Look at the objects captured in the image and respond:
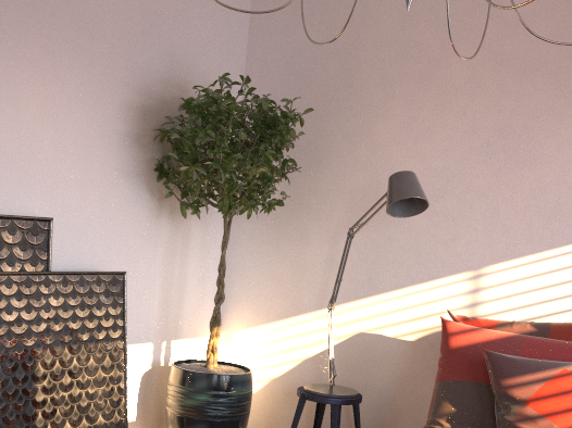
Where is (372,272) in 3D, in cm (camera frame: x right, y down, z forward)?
(45, 31, 506)

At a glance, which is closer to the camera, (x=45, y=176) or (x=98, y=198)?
(x=45, y=176)

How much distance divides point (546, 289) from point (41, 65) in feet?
8.29

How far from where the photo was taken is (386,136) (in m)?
5.06

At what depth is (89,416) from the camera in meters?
4.29

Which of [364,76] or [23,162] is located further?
[364,76]

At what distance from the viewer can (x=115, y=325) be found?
14.7 ft

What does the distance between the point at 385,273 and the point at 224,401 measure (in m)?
1.08

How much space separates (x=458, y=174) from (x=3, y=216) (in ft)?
7.25

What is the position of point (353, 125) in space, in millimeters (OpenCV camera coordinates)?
(359, -465, 5162)

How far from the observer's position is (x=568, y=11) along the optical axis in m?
4.61

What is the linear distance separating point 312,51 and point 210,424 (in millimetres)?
2080

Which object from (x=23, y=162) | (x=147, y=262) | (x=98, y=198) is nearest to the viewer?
(x=23, y=162)

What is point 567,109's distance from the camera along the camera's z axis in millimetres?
4587

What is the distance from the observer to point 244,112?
4647 mm

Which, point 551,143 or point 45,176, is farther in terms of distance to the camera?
point 551,143

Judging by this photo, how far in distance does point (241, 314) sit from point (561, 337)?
191cm

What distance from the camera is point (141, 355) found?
16.3 ft

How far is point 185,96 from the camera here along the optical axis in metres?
5.10

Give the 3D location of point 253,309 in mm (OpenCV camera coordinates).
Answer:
(-182, 539, 5431)

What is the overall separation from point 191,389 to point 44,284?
991mm

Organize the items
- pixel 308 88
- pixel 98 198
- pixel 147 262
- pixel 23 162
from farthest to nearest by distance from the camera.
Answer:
pixel 308 88 → pixel 147 262 → pixel 98 198 → pixel 23 162

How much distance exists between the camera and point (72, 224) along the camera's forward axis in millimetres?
4451
